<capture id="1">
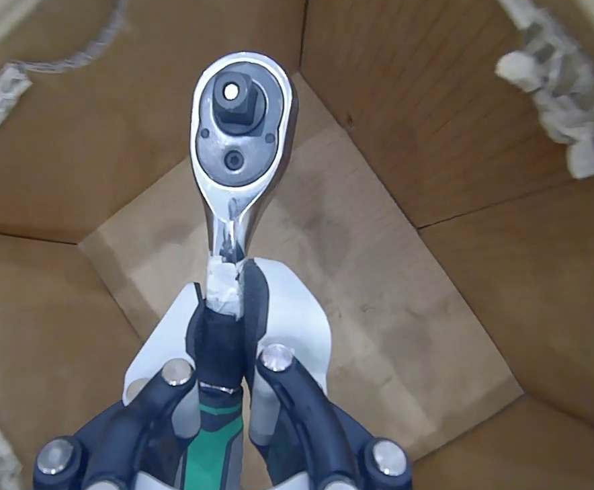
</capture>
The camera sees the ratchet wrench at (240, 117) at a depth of 91 mm.
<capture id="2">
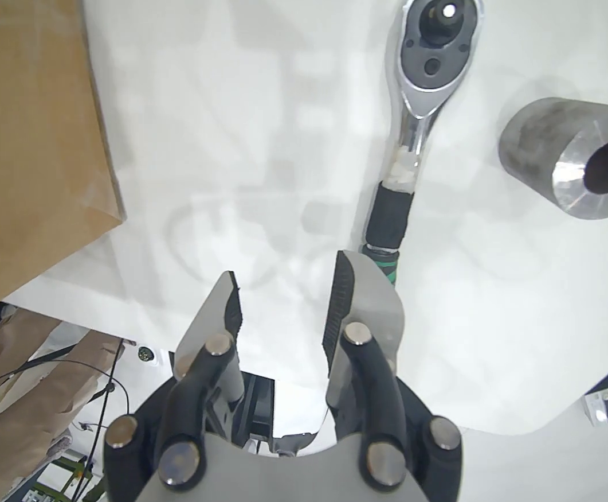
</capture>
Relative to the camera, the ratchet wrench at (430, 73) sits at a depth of 119 mm.
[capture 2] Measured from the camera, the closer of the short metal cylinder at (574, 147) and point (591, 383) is the short metal cylinder at (574, 147).
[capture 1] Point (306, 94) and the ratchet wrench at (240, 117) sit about 174 mm from each other.
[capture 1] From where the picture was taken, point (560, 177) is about 132 mm away.
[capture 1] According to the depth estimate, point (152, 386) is 73 mm from the camera.
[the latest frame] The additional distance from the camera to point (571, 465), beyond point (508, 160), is 1063 mm.
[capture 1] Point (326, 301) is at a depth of 241 mm.
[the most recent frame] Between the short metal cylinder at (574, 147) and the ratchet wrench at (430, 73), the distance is 63 mm.
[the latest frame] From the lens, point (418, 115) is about 130 mm away.
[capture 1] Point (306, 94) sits 247 mm from the camera.
